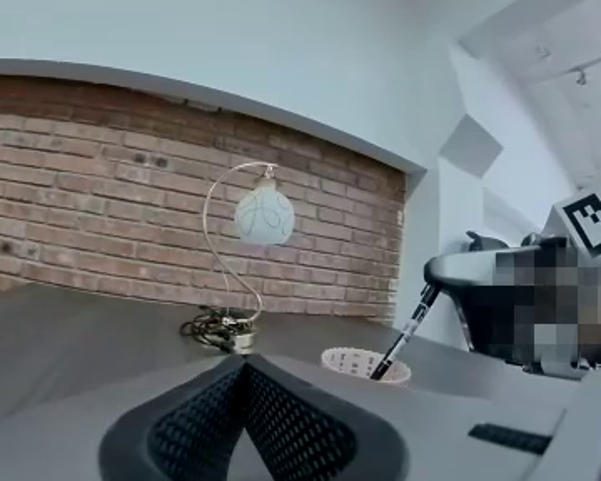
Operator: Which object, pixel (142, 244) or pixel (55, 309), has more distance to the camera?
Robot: pixel (142, 244)
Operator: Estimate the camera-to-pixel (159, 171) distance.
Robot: about 698 millimetres
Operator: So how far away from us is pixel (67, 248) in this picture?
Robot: about 550 millimetres
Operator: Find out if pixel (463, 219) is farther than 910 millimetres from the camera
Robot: yes
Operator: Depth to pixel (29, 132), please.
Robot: about 471 millimetres
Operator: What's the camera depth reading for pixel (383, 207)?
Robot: about 1162 millimetres
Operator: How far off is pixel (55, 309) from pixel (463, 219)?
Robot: about 1529 millimetres
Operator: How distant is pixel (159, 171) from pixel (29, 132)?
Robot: about 483 millimetres
